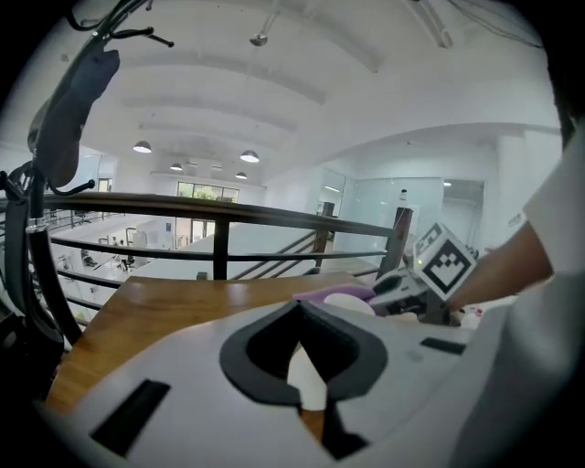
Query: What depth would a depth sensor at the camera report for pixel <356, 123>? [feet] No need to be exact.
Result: 6 feet, roughly.
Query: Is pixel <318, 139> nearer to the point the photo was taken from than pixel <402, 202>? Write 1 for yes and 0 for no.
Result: 0
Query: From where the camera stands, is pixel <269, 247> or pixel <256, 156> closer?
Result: Closer: pixel <269, 247>
